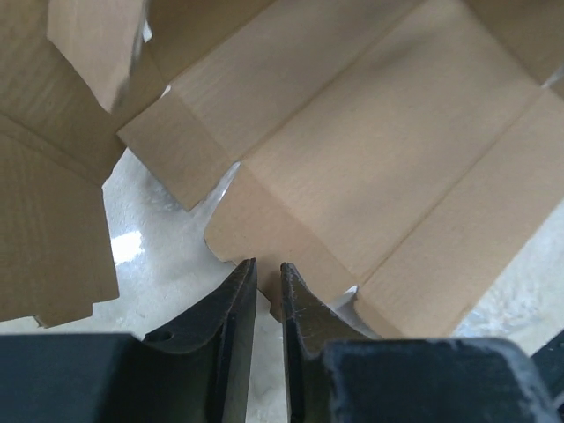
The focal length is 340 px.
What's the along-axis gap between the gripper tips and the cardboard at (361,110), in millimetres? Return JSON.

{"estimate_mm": 88}

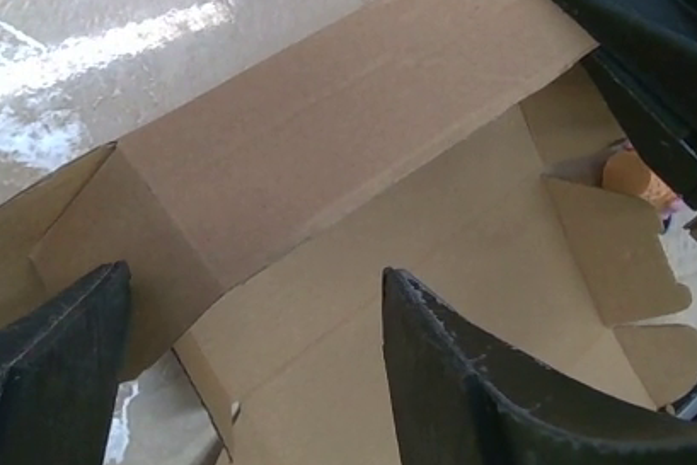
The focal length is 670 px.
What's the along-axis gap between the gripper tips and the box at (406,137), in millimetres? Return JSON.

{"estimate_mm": 35}

